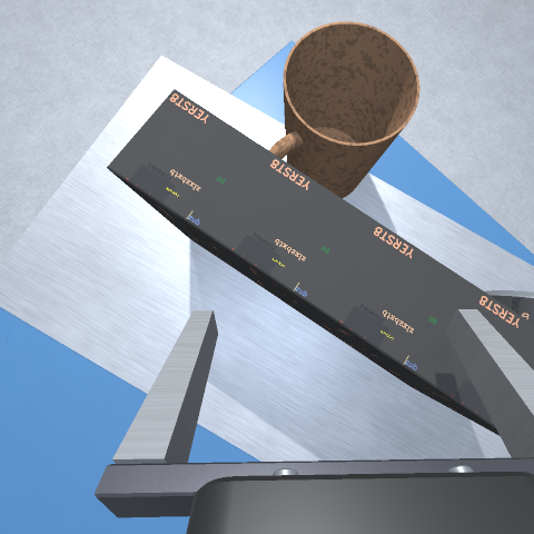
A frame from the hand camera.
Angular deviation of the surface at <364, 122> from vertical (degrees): 3
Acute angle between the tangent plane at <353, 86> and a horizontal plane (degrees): 87
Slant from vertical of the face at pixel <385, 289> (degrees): 90
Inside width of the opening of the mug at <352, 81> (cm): 8.1
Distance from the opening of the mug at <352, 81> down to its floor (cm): 9.7
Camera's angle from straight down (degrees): 9
